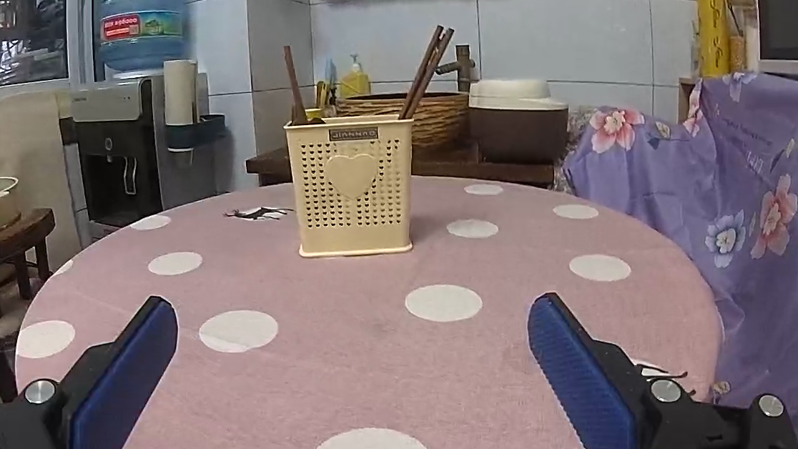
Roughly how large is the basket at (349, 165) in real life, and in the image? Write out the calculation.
Physical span ≈ 15.8 cm
Edges: (348, 116), (357, 254)
Span in the image = √((357 − 348)² + (254 − 116)²) = 138 px
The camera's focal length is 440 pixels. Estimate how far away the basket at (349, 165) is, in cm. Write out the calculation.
Distance = focal length × physical span / span in the image = 440 × 15.8 / 138 = 50.4 cm
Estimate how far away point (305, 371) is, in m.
0.293
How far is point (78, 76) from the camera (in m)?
1.144
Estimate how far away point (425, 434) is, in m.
0.223
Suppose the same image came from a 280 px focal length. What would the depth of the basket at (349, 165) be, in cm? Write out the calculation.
Distance = focal length × physical span / span in the image = 280 × 15.8 / 138 = 32.1 cm
